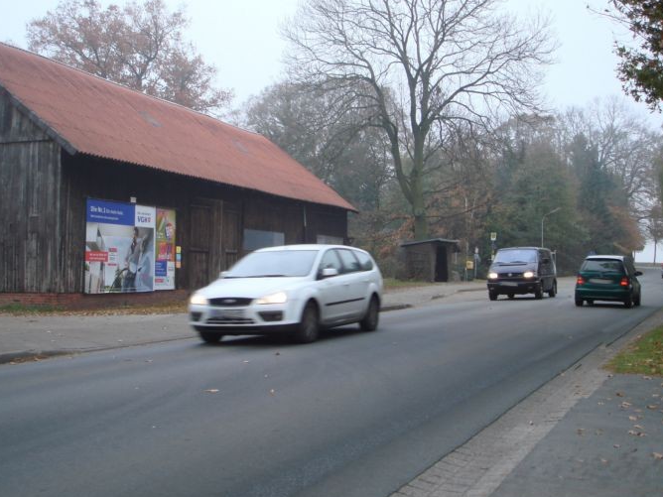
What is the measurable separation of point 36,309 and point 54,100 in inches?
265

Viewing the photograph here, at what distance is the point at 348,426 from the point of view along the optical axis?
7.05 m

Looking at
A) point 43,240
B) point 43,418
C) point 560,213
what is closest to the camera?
point 43,418

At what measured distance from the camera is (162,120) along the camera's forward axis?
31.1 meters

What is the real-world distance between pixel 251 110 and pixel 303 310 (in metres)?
53.6

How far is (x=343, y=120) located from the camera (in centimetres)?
4001

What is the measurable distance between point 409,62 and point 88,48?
20.0 m

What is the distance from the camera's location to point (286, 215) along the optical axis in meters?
34.3

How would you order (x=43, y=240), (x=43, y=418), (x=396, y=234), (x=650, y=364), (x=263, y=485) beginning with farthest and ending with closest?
(x=396, y=234) → (x=43, y=240) → (x=650, y=364) → (x=43, y=418) → (x=263, y=485)

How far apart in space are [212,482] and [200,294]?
8238 mm

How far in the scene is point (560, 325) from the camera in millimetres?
17375

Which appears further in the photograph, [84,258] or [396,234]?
[396,234]

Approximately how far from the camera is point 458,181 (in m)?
45.9

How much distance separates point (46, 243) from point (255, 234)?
1056 centimetres

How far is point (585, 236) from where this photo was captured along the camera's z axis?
78814 millimetres

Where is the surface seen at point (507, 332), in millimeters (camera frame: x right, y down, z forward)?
(3475, 1664, 15524)

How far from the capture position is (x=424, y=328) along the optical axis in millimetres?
16204

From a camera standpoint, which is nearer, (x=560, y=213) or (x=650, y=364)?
(x=650, y=364)

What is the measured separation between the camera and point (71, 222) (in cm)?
2271

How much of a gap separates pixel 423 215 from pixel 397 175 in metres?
2.77

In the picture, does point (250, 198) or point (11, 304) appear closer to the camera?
point (11, 304)

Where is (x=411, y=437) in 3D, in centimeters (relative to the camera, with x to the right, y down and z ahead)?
(68, 161, 669)

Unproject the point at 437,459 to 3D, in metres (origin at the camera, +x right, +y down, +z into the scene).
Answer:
(0.81, 1.62, 6.02)
